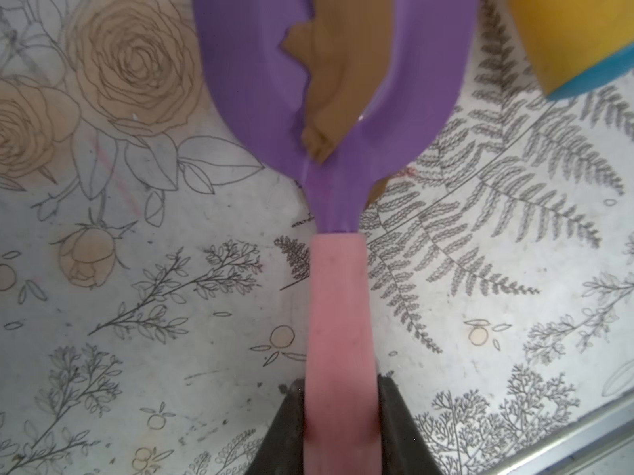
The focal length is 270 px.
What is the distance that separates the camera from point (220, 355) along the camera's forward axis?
0.096m

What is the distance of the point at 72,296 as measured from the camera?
93mm

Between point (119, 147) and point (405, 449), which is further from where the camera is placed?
point (119, 147)

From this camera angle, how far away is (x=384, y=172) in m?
0.081

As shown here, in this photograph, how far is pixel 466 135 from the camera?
0.287 ft

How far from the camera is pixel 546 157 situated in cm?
8.9

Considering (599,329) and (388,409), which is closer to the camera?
(388,409)

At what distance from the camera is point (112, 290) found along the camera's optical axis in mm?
93

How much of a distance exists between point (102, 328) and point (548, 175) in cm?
16.2

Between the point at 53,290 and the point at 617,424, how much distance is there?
0.736ft

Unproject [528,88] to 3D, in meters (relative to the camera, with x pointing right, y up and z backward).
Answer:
(0.072, 0.048, -0.085)

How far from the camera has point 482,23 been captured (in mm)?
82

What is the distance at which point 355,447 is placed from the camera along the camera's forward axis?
0.229 ft

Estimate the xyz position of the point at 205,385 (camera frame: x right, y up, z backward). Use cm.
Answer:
(-3.9, -4.9, -9.8)

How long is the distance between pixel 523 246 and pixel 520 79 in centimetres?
5.5

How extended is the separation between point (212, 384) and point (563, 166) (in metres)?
0.145

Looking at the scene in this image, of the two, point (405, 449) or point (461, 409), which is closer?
point (405, 449)
